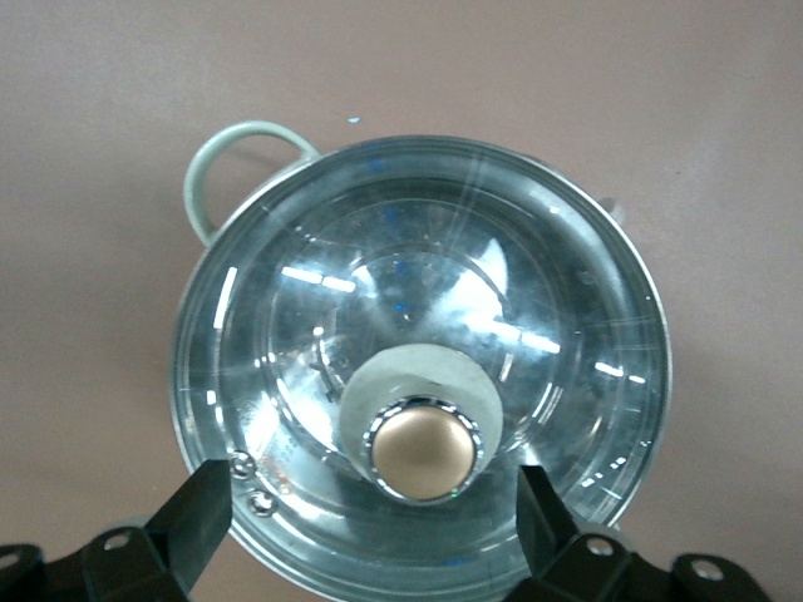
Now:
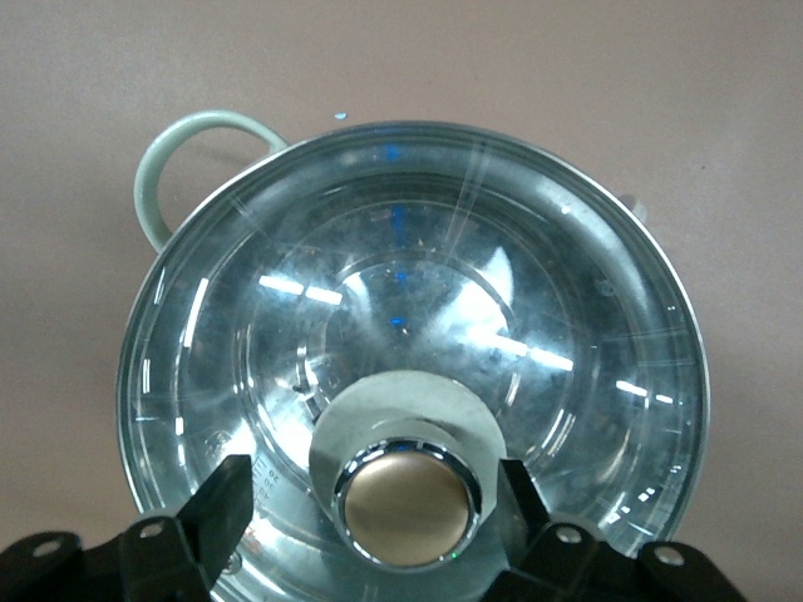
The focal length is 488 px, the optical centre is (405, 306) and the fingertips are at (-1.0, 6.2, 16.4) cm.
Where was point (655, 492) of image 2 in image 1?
[624, 461]
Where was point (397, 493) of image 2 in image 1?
[415, 440]
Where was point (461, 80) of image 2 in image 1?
[461, 89]
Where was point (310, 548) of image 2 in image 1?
[327, 504]
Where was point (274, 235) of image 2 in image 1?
[295, 231]
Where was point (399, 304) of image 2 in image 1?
[405, 291]
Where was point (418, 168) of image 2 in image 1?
[425, 173]
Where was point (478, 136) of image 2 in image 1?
[478, 147]
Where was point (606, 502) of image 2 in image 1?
[582, 468]
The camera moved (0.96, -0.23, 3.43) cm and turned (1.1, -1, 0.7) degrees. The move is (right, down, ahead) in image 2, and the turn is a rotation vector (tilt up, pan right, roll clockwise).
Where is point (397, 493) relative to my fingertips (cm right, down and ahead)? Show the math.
In image 1: (415, 440)
Lens distortion: small
Without the rotation = (415, 440) rotated by (-1.1, 1, -0.7) degrees = (425, 450)
Disparity in y = 450 − 493 = -43 px
Pixels from centre = 450 − 306 = 144 px
Depth = (focal length × move down − pixels from centre × move ahead) ÷ disparity = (488 × (-0.23) − 144 × 3.43) ÷ (-43) = (-112.24 − 493.92) ÷ (-43) = -606.16 ÷ (-43) = 14.1 cm
Right of the camera = (x − centre x) × depth ÷ focal length = (397 − 405) × 14.1 ÷ 488 = -0.2 cm
Down from the camera = (y − centre y) × depth ÷ focal length = (493 − 306) × 14.1 ÷ 488 = 5.4 cm
From the fingertips = (right, down, depth) − fingertips = (-0.2, 5.4, 14.1) − (-1.0, 6.2, 16.4) = (0.8, -0.8, -2.3) cm
Between the fingers? yes
